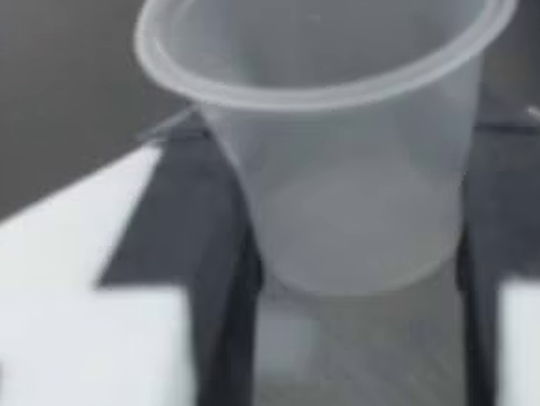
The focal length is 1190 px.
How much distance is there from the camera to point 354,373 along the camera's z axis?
311 millimetres

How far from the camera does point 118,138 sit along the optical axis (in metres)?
0.40

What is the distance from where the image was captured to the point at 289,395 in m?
0.31

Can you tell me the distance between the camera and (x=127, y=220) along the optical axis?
0.09 metres

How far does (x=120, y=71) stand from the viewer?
43.0 cm

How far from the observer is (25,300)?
75 mm

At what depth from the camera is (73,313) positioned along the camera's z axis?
0.07 metres

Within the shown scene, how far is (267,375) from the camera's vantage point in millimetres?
315
